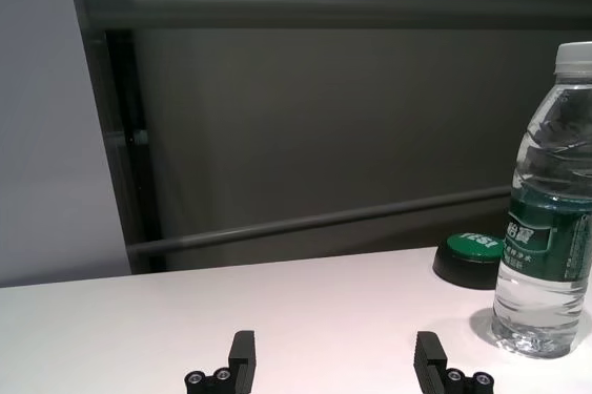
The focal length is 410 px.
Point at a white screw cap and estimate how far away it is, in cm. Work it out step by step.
Location: (587, 58)
Opposite edges: (585, 42), (585, 73)
Apparent span = 73 - 42 = 31 px
Actual span: about 1.8 cm
Depth = focal length * actual span / apparent span = 410 * 1.8 / 31 = 23.8 cm
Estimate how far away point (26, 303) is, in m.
0.415
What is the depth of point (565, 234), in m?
0.282
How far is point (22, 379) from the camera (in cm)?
30.8
